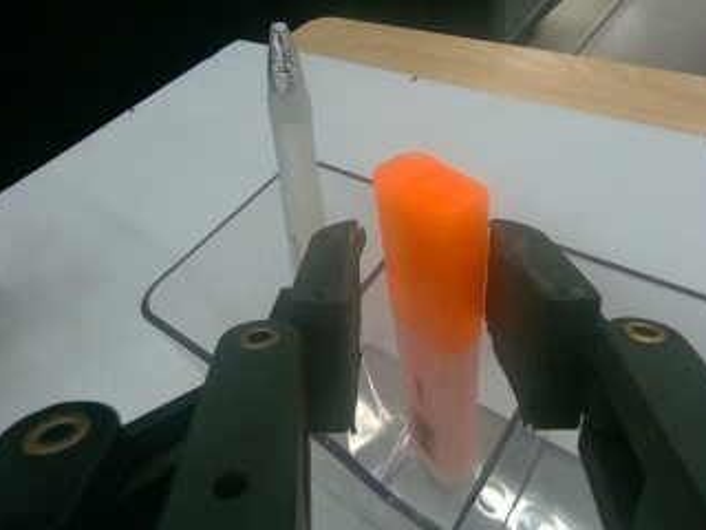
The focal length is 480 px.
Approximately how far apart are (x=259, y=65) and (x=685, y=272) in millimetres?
358

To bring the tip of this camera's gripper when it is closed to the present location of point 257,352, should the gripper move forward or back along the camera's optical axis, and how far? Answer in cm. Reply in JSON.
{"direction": "back", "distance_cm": 4.3}

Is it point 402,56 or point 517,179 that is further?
point 402,56

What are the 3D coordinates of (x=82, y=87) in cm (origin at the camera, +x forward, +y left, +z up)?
(71.3, 38.4, 25.4)

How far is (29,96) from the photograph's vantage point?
0.663 meters

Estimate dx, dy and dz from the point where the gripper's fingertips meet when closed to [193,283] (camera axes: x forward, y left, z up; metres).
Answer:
(0.014, 0.058, 0.002)

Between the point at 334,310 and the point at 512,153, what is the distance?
23.5 centimetres

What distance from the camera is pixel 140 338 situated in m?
0.246

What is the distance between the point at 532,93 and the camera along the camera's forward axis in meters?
0.345

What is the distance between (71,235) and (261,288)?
0.755 feet

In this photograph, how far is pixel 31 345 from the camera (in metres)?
0.259

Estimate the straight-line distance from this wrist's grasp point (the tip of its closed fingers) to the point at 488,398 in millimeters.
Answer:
93

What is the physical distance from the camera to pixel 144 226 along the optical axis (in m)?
0.305

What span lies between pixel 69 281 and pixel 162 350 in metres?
0.090

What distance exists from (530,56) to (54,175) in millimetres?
380

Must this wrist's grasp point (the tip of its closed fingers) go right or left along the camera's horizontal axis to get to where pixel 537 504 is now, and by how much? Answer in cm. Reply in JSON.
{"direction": "right", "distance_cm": 4.5}

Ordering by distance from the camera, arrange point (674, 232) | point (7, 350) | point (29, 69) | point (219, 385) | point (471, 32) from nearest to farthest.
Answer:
point (219, 385)
point (674, 232)
point (7, 350)
point (29, 69)
point (471, 32)

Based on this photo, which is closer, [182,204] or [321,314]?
[321,314]

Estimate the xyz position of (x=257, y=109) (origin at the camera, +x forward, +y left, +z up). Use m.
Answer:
(0.370, 0.072, 0.118)

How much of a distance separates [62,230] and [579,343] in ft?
1.095

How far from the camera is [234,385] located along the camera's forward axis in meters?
0.062

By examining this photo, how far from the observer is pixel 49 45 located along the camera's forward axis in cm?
66.1

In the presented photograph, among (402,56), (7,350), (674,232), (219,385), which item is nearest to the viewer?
(219,385)

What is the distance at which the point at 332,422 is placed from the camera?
0.082m

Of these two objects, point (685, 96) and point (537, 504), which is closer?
point (537, 504)

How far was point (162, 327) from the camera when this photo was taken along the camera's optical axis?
4.31 inches

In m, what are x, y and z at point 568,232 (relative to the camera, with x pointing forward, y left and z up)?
(0.229, -0.106, 0.016)
